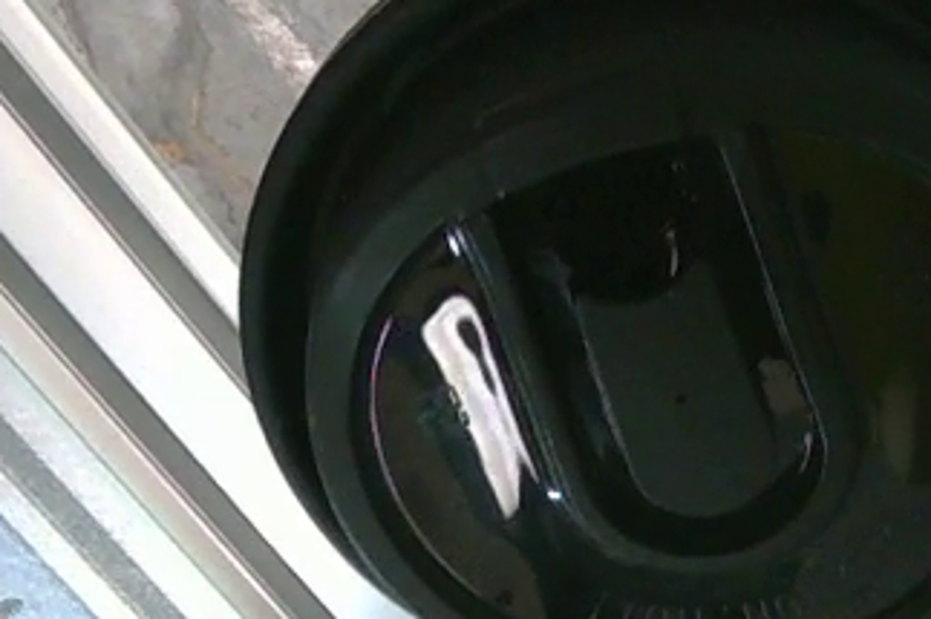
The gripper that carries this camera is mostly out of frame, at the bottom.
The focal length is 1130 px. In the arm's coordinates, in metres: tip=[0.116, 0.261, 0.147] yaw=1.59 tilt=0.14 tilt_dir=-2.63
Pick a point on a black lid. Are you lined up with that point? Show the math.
Black lid: at (690, 295)
Going straight down, the gripper lands at: (496, 503)
Gap right in the image ~ 0.017 m
Gap up in the image ~ 0.022 m
Image right, in the arm's axes = (cos(yaw), sin(yaw)) = (cos(1.59), sin(1.59)) = (-0.019, 1.000)
Image up, in the arm's axes = (-sin(yaw), cos(yaw)) = (-1.000, -0.019)
Move = gap right * image right + gap up * image up = 0.017 * (-0.019, 1.000) + 0.022 * (-1.000, -0.019) = (-0.022, 0.017) m
New position = tip + move = (0.116, 0.261) + (-0.022, 0.017) = (0.094, 0.278) m
Distance to move = sqrt((-0.022)**2 + 0.017**2) = 0.028 m
Lined up (within 0.02 m)? 0.028 >= 0.02, so no
